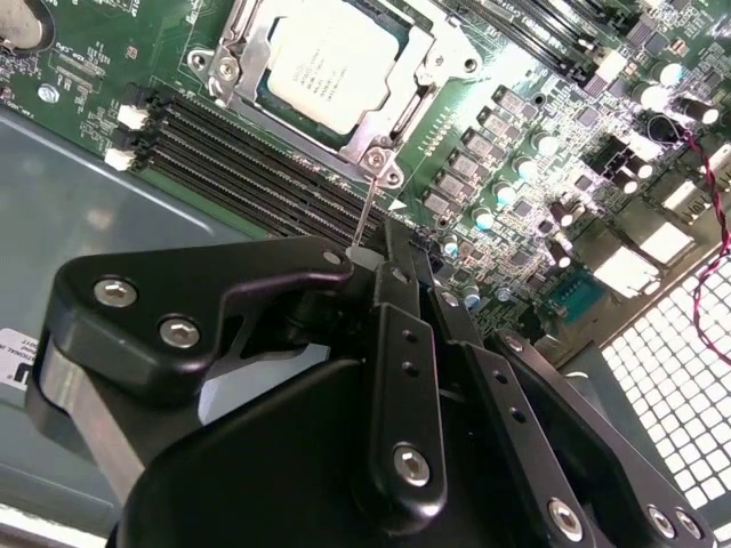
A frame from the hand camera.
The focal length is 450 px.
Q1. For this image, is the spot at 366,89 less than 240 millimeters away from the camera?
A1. yes

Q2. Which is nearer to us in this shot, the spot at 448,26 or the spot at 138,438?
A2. the spot at 138,438

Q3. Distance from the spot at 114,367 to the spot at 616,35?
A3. approximately 185 millimeters

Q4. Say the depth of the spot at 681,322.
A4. approximately 175 millimeters

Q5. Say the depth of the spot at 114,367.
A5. approximately 66 millimeters

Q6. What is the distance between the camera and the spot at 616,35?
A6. approximately 159 millimeters

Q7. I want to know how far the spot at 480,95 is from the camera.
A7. approximately 184 millimeters

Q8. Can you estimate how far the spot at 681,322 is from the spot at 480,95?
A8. approximately 120 millimeters

